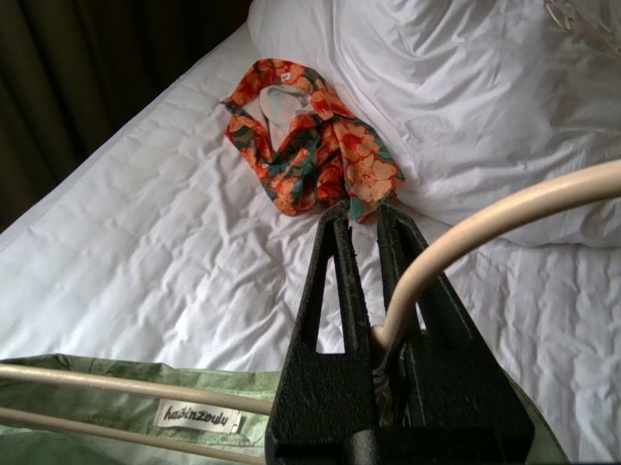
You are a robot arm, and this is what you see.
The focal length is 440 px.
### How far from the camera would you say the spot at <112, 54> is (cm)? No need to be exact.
I'd estimate 156 cm.

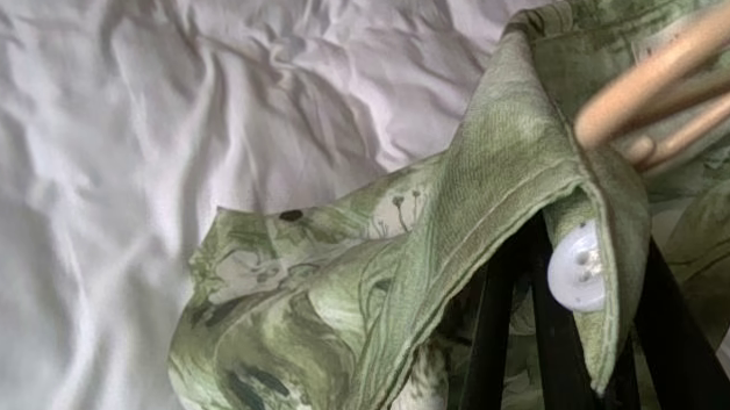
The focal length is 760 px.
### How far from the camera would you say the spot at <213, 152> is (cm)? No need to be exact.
I'd estimate 56 cm.

